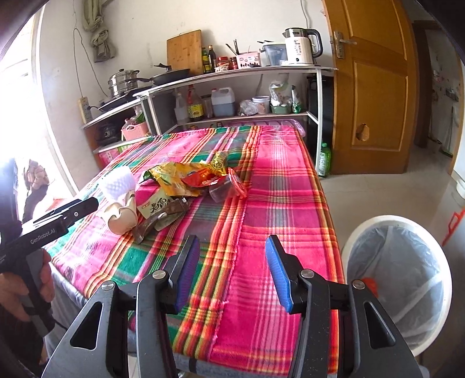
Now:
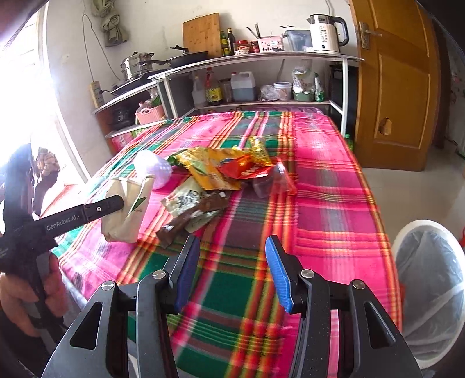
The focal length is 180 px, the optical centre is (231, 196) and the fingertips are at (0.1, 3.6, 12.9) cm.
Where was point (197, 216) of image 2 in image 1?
[163, 218]
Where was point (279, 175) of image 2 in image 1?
[231, 182]
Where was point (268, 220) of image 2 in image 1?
[220, 219]
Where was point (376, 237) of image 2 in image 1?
[319, 230]
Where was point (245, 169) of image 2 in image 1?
[206, 179]
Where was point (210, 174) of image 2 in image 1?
[174, 184]
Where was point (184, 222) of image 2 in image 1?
[153, 222]
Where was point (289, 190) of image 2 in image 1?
[238, 194]
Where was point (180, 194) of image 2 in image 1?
[153, 201]
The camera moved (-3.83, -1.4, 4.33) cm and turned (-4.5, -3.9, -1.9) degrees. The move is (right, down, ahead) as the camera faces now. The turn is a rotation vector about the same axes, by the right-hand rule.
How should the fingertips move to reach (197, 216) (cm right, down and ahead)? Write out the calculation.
In image 1: (163, 218)
Lens distortion: too large to triangulate
Depth by eye ≈ 18.9 cm
Right of the camera = (x - centre x) * depth / focal length = (197 - 231) * 18.9 / 180 = -3.6 cm
Down from the camera = (y - centre y) * depth / focal length = (216 - 196) * 18.9 / 180 = 2.1 cm
Offset = (right, down, depth) - fingertips = (-3.6, 2.1, 18.9) - (0.1, 3.6, 12.9) = (-3.7, -1.5, 6.0) cm
If I closed now, would that point be between the fingertips? no
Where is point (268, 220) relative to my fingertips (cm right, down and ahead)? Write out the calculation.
In image 1: (220, 219)
Lens distortion: small
With the camera's turn undone = (220, 219) rotated by (4.5, 3.9, 1.9) degrees = (232, 205)
Parallax in x = 232 - 268 = -36 px
Pixels from centre = 232 - 231 = 1 px
Depth = (focal length * move right - pixels from centre * move ahead) / parallax = (180 * (-3.83) - 1 * 4.33) / (-36) = (-689.4 - 4.33) / (-36) = -693.73 / (-36) = 19.3 cm
Right of the camera ≈ 4.1 cm
Down from the camera ≈ 2.6 cm
Offset = (right, down, depth) - fingertips = (4.1, 2.6, 19.3) - (0.1, 3.6, 12.9) = (4.0, -1.0, 6.4) cm
If I closed now, would that point be between the fingertips? no
